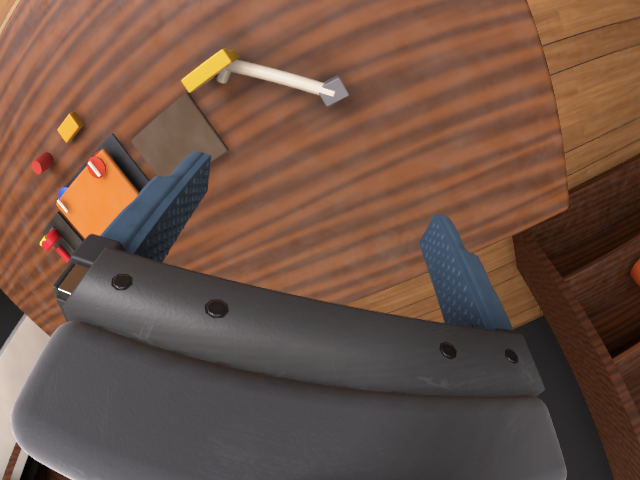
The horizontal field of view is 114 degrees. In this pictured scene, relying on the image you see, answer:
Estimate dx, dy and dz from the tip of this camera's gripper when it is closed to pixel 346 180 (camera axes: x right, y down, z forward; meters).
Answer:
(0.036, -0.064, 0.289)

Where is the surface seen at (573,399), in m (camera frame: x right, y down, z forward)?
(1.493, 0.939, 1.310)

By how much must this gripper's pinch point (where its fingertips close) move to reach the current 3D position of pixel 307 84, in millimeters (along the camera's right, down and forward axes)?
(-15, -155, 180)

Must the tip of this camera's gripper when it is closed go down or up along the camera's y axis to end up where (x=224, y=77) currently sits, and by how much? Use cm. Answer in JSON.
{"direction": "up", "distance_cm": 17.0}

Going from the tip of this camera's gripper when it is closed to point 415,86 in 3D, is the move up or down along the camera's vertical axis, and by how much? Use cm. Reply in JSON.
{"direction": "up", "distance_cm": 17.3}

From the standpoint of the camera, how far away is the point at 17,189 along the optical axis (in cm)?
44.3

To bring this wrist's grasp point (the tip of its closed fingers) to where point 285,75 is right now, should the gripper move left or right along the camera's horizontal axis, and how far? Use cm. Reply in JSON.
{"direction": "left", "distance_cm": 4.0}

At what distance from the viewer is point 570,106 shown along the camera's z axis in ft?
3.38

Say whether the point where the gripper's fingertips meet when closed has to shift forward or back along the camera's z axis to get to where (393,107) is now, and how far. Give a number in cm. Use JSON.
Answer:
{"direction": "forward", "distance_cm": 22.5}

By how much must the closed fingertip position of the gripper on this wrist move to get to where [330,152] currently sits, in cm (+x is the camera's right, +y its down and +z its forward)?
(1.3, -9.7, 26.5)

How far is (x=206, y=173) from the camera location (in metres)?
0.14

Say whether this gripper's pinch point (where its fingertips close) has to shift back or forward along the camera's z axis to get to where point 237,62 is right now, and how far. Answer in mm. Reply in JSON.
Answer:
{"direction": "forward", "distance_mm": 165}

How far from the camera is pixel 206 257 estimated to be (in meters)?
0.53

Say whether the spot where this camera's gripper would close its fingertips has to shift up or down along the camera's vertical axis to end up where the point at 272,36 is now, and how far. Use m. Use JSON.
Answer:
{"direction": "up", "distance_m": 0.223}

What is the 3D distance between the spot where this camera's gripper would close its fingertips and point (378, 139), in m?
0.29

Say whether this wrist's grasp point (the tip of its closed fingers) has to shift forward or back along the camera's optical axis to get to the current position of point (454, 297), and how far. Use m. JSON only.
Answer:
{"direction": "back", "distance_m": 0.033}

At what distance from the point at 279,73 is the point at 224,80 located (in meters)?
0.07

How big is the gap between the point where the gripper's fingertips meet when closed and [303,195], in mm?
308

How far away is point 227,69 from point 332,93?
0.12 meters
